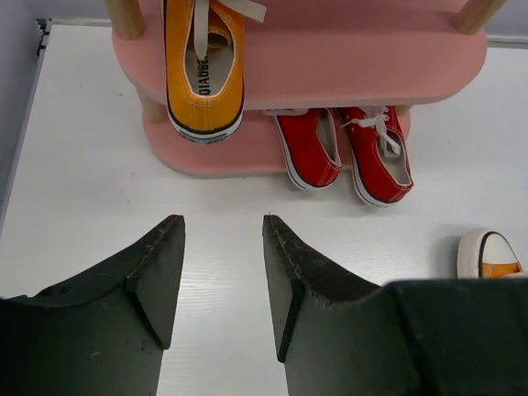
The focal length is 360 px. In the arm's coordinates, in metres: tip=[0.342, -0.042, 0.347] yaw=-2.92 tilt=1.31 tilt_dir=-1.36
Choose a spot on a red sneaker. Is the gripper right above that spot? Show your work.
Red sneaker: at (309, 134)
Going straight down, the gripper lands at: (218, 302)
Gap right in the image ≈ 0.113 m
Gap up in the image ≈ 0.199 m
Image right, in the arm's axes = (cos(yaw), sin(yaw)) = (cos(-2.92), sin(-2.92)) = (-0.976, -0.220)
Image up, in the arm's axes = (-sin(yaw), cos(yaw)) = (0.220, -0.976)
Move = gap right · image right + gap up · image up = 0.113 · (-0.976, -0.220) + 0.199 · (0.220, -0.976) = (-0.067, -0.219) m
New position = tip + move = (0.342, -0.042) + (-0.067, -0.219) = (0.275, -0.261) m
Distance to move = √((-0.067)² + (-0.219)²) = 0.229 m
Lined up (within 0.02 m)? 0.229 ≥ 0.02, so no
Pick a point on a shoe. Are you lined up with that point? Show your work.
Shoe: at (382, 178)
Going straight down, the gripper lands at: (218, 302)
Gap right in the image ≈ 0.196 m
Gap up in the image ≈ 0.135 m
Image right, in the arm's axes = (cos(yaw), sin(yaw)) = (cos(-2.92), sin(-2.92)) = (-0.976, -0.220)
Image up, in the arm's axes = (-sin(yaw), cos(yaw)) = (0.220, -0.976)
Move = gap right · image right + gap up · image up = 0.196 · (-0.976, -0.220) + 0.135 · (0.220, -0.976) = (-0.162, -0.175) m
New position = tip + move = (0.342, -0.042) + (-0.162, -0.175) = (0.180, -0.217) m
Distance to move = √((-0.162)² + (-0.175)²) = 0.238 m
Lined up (within 0.02 m)? 0.238 ≥ 0.02, so no
